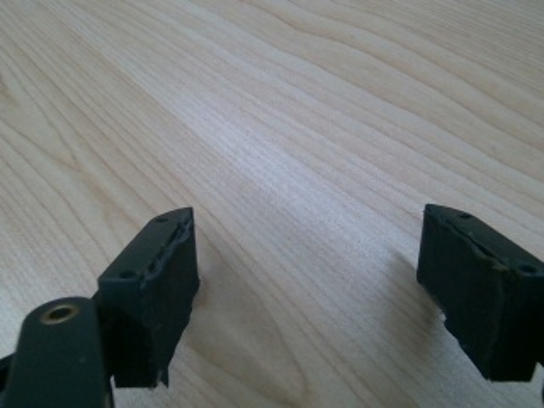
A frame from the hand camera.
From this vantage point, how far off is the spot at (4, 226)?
Roughly 11.6 centimetres from the viewpoint.

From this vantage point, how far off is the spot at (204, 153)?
Roughly 12.9 centimetres from the viewpoint.

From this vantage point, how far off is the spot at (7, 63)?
Roughly 15.4 centimetres from the viewpoint.

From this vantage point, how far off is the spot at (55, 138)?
Roughly 13.4 centimetres from the viewpoint.

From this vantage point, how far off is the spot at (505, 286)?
Roughly 6.3 centimetres from the viewpoint.

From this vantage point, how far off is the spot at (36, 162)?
Roughly 12.9 centimetres from the viewpoint.

